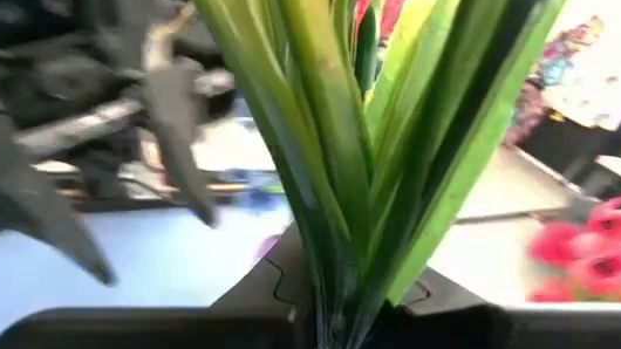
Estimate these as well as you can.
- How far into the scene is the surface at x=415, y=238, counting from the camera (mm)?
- 70mm.
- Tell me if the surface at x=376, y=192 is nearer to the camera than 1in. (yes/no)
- No
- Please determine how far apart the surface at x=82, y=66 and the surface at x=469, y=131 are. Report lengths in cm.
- Around 17.9cm, point to point.
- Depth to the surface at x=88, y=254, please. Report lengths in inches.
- The camera is 5.9in from the surface at x=88, y=254.
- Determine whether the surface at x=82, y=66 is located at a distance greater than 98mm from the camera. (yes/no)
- Yes
